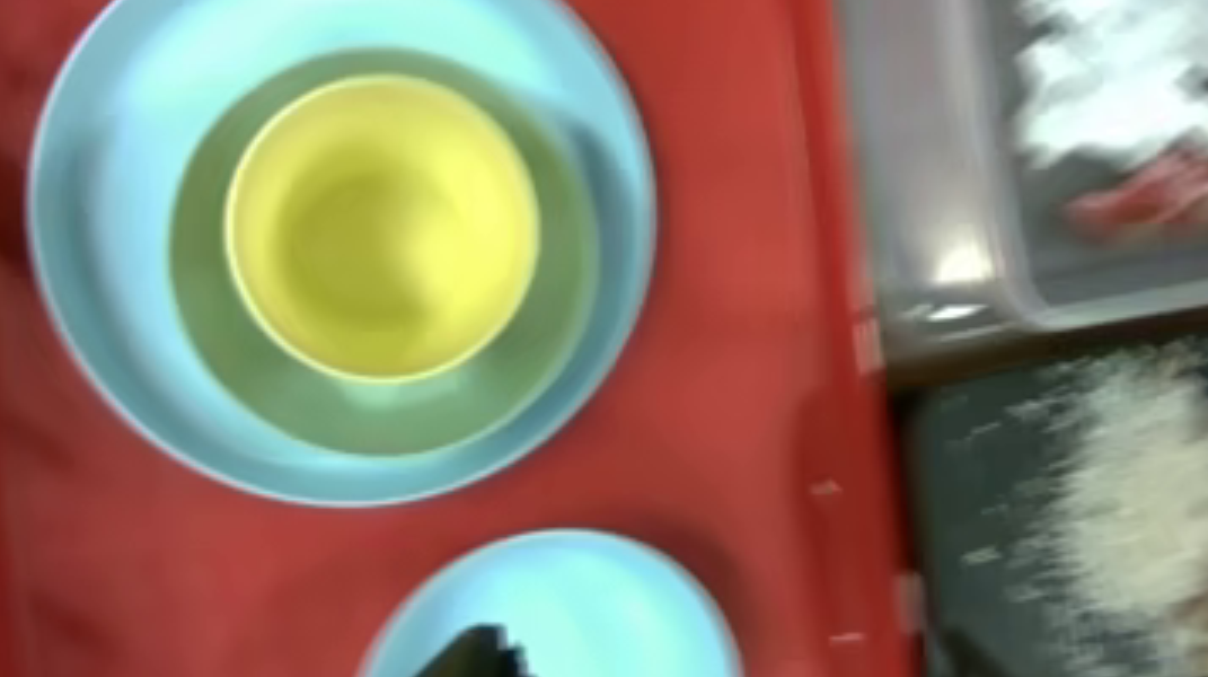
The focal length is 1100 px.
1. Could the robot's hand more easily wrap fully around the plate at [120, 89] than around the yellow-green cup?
No
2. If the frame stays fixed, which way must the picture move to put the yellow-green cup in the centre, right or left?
Right
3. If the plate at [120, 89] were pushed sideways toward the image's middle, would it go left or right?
Right
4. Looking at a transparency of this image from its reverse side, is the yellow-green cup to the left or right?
Right
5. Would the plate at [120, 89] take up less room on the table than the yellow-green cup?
No
